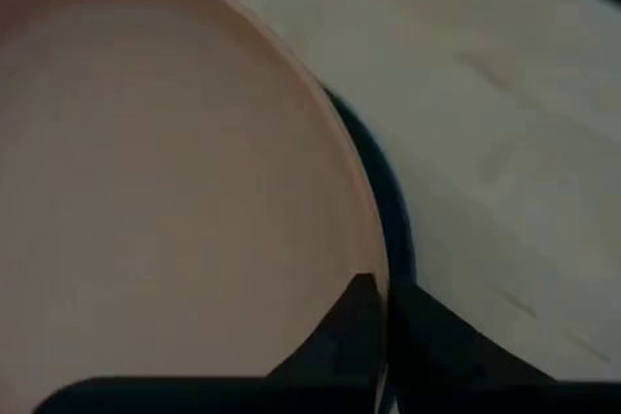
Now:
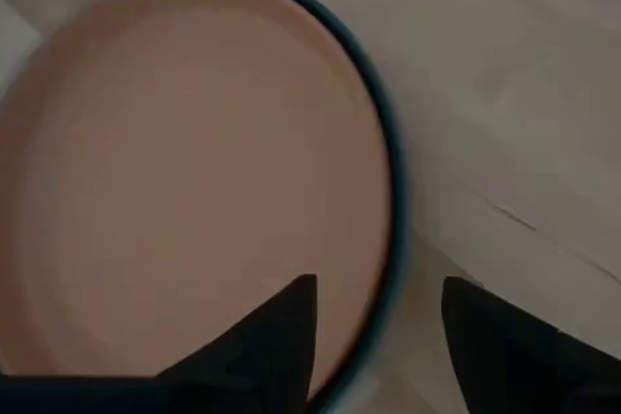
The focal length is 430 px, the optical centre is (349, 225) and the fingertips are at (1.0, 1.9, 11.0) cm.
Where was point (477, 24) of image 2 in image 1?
[480, 111]
